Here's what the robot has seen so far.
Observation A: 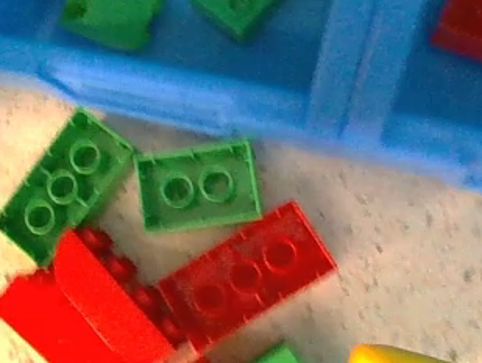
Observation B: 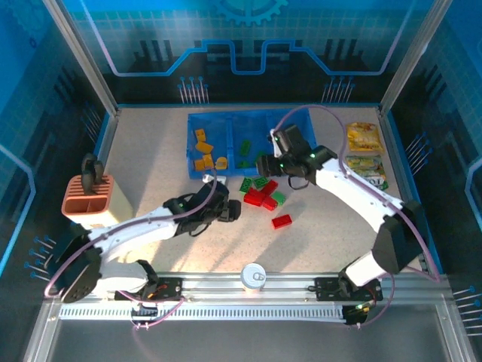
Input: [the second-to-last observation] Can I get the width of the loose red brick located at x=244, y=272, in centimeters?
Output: roughly 3.1 centimeters
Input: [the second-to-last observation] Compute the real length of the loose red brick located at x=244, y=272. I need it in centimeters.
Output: roughly 6.4 centimeters
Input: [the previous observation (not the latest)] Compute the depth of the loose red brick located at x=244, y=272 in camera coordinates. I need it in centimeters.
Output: roughly 23.8 centimeters
